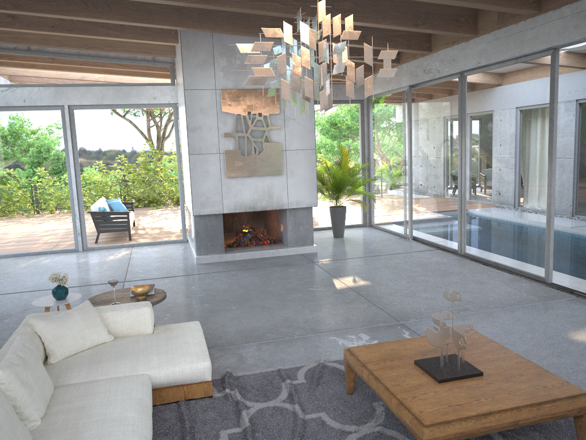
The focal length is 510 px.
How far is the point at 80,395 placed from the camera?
3070 millimetres

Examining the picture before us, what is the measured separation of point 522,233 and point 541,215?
423 millimetres

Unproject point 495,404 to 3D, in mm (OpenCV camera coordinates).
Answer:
(1080, 983, 2703)

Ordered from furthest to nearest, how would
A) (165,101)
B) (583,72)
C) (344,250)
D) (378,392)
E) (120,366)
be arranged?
(583,72) > (165,101) > (344,250) > (120,366) > (378,392)

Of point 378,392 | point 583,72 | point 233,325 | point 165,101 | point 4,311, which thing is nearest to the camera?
point 378,392

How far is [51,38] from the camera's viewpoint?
27.8ft

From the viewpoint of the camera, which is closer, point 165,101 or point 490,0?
point 490,0

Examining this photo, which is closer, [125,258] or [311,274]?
[311,274]

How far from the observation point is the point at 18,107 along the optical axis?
8954 mm

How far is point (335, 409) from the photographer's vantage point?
11.1 ft

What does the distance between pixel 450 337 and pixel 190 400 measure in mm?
1847

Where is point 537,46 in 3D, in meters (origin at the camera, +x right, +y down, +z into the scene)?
(2.80, -1.98, 5.81)

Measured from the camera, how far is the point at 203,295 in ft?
20.5

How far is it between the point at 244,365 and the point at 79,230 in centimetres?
647

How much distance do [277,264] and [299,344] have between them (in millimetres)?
3179

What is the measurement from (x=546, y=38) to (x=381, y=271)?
136 inches

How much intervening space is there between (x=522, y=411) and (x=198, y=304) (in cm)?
396

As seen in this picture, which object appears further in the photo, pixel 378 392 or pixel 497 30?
pixel 497 30

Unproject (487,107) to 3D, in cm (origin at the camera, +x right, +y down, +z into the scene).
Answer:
(268, -155, 699)

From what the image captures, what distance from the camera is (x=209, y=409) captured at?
3.46m

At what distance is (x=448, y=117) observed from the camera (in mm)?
7928

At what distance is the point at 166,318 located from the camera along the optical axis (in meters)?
5.42

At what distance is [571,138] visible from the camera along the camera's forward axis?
1081cm
